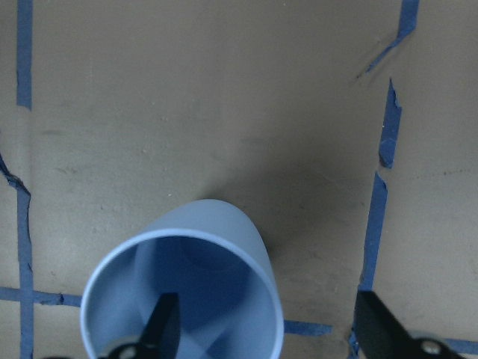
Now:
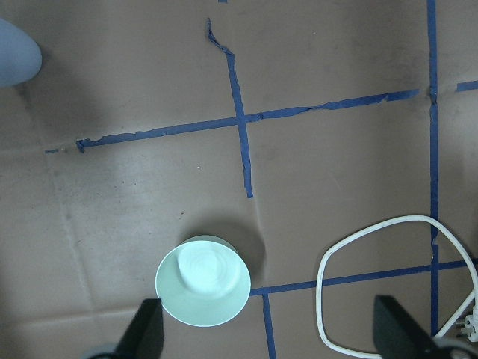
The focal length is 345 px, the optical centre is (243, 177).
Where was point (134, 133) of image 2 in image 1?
out of view
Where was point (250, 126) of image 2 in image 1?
[40, 309]
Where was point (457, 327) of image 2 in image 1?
out of view
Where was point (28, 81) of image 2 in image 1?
out of view
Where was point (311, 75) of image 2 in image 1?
hidden
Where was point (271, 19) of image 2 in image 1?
[101, 153]
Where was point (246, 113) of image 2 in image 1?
[36, 287]
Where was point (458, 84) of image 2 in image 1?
hidden
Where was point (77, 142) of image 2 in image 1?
out of view
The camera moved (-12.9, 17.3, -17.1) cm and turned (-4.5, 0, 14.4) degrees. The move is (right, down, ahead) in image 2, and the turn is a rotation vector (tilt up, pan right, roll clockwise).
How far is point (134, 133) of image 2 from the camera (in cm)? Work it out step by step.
In image 1: out of view, so can't triangulate
Depth by eye ≈ 42.9 cm
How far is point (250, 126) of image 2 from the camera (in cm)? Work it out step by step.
In image 1: (40, 309)
Lens distortion: small
With the camera's turn undone = (40, 309) rotated by (4.5, 0, -14.4) degrees = (81, 323)
Parallax in y = 323 − 126 = 197 px
Pixels from centre = 323 − 177 = 146 px
Depth = (focal length × move down − pixels from centre × move ahead) ÷ parallax = (345 × 17.3 − 146 × (-17.1)) ÷ 197 = (5968.5 − (-2496.6)) ÷ 197 = 8465.1 ÷ 197 = 43.0 cm
